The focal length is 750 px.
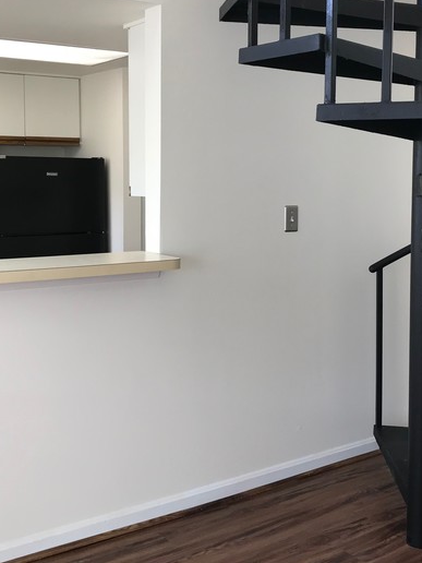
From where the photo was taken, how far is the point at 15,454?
261cm

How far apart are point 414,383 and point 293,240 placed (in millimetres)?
828

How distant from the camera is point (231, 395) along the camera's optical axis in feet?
10.0

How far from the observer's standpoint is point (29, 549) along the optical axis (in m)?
2.66

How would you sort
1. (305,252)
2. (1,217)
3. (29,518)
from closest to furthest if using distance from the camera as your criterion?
(29,518) < (305,252) < (1,217)

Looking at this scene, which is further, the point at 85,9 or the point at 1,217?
the point at 1,217

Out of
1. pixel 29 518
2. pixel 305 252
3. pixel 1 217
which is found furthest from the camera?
pixel 1 217

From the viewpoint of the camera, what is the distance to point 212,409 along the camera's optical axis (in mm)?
3011

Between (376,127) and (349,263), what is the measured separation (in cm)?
116

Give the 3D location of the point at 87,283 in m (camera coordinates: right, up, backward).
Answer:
(-0.43, 0.00, -2.66)

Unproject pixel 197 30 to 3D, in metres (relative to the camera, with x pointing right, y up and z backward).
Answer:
(-0.05, 0.95, -2.76)

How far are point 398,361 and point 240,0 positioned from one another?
1.98 m

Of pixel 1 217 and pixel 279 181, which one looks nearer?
pixel 279 181

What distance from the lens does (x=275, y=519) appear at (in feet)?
9.57

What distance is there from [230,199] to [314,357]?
2.74 feet

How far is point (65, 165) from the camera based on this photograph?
458 cm

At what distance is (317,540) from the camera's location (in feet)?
9.04

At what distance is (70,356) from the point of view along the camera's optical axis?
8.76ft

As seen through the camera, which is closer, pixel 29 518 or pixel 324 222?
pixel 29 518

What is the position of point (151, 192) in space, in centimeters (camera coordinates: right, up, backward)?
(-23, 34, -283)

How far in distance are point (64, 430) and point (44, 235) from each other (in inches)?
82.7

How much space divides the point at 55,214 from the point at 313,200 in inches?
78.1

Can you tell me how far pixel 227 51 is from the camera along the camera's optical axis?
2.85 metres
